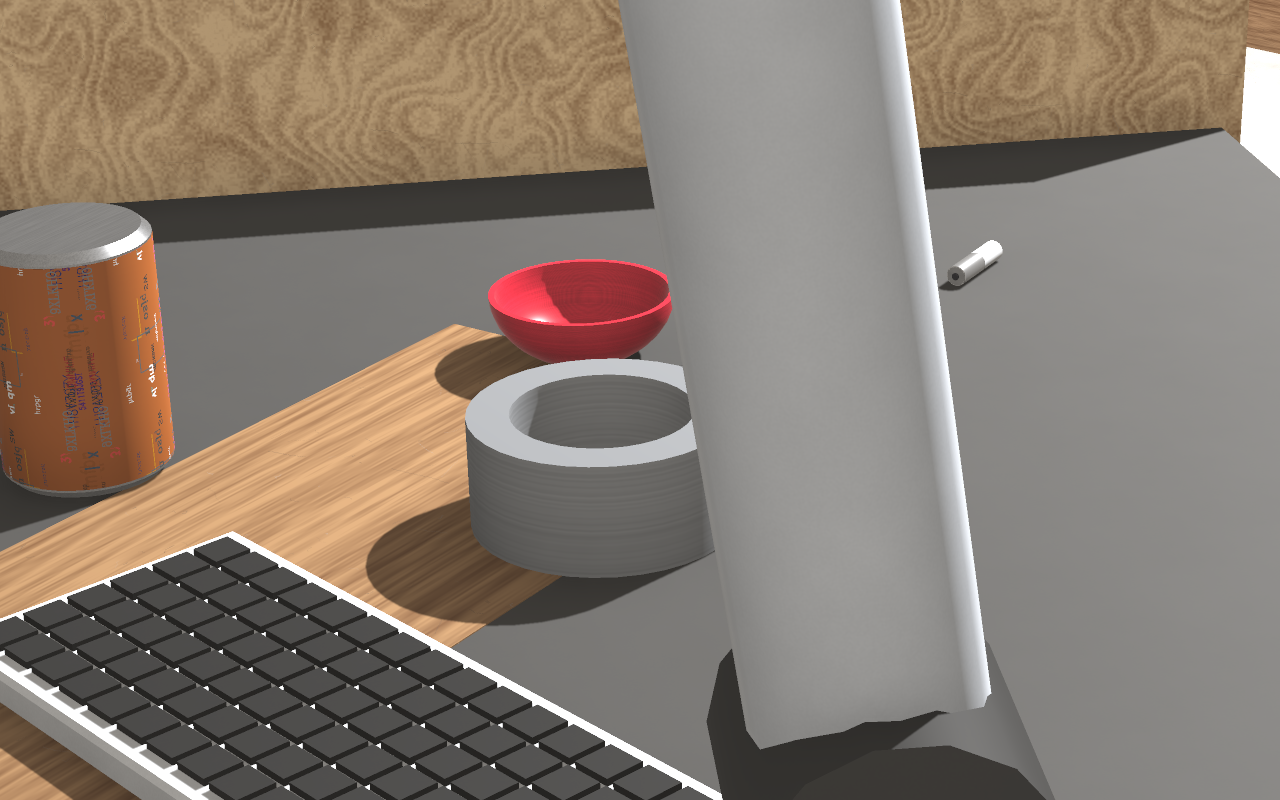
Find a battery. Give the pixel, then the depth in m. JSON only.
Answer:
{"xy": [974, 263], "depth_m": 1.340}

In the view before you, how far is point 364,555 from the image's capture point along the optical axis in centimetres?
107.1

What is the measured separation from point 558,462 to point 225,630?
14.6 centimetres

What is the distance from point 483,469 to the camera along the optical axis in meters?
1.057

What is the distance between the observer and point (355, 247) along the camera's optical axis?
141.4 centimetres

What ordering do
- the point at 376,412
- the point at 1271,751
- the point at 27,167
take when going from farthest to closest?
the point at 27,167 → the point at 376,412 → the point at 1271,751

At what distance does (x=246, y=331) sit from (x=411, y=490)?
21.5 centimetres

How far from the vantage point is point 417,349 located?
4.184 feet

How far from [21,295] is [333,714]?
10.74 inches

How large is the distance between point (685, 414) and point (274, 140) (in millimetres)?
478

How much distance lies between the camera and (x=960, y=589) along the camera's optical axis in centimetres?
60.0

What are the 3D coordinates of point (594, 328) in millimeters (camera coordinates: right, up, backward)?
(-21, 33, -1214)

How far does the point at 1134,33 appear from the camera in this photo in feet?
5.042

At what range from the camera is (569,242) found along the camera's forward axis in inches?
55.58

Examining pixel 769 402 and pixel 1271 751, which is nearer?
pixel 769 402

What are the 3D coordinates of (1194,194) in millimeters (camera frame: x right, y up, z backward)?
(304, 113, -1456)

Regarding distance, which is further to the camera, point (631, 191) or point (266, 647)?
point (631, 191)

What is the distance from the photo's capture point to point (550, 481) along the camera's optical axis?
3.394ft
